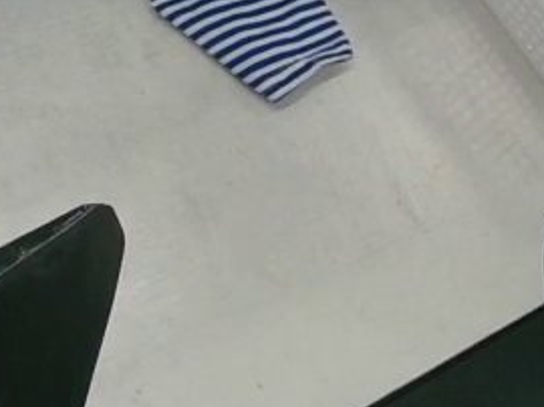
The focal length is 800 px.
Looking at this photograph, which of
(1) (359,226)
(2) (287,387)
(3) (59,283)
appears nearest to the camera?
(3) (59,283)

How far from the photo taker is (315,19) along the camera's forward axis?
0.55m

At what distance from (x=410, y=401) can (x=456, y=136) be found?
189 mm

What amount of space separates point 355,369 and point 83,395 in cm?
38.1

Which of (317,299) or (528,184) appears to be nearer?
(317,299)

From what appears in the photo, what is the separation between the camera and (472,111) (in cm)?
57.2

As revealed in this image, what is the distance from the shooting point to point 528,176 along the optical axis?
22.33 inches

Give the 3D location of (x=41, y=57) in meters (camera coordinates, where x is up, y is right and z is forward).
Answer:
(0.094, -0.147, 0.518)

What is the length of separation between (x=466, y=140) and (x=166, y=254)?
0.23 m

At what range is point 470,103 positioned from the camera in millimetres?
574

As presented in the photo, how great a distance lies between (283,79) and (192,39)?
66mm

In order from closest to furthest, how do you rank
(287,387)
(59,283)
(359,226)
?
(59,283) → (287,387) → (359,226)

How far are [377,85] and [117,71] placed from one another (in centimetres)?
18.0

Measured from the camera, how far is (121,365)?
47.9 centimetres

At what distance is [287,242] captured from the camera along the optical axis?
518 mm

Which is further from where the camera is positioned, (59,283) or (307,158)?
(307,158)

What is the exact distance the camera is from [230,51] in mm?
529

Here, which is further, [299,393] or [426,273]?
[426,273]

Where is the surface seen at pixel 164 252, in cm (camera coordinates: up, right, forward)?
(-2.9, -6.5, 50.1)

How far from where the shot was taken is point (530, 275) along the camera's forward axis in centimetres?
54.6

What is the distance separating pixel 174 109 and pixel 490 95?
0.23 meters

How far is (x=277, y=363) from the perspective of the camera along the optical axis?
0.50m

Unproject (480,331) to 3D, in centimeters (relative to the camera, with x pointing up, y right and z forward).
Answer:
(-8.5, 14.0, 52.8)
